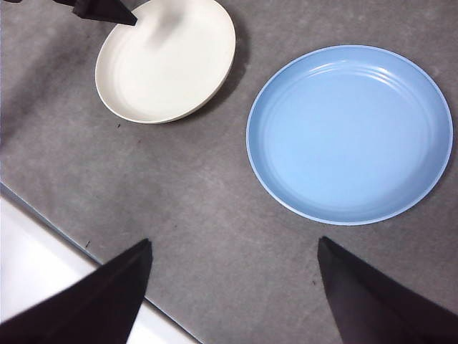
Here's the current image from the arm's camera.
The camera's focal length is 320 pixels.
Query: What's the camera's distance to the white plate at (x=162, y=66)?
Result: About 17.5 inches.
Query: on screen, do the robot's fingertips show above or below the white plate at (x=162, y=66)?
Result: The robot's fingertips appear below the white plate at (x=162, y=66) in the picture.
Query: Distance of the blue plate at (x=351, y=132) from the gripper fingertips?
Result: 10.5 inches, roughly.
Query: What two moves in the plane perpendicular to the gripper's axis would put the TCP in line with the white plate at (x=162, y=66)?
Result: Needs 3.9 inches left and 1.8 inches up to point at the white plate at (x=162, y=66).
